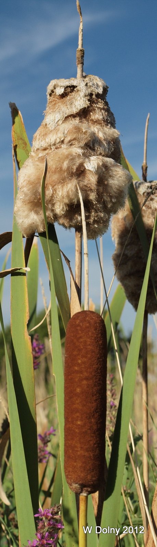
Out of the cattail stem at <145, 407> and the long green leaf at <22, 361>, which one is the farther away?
The cattail stem.

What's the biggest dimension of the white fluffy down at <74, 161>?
129 millimetres.

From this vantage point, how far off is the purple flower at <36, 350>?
771 millimetres.

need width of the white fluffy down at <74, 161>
86 millimetres.

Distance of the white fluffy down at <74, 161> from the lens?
482 millimetres.

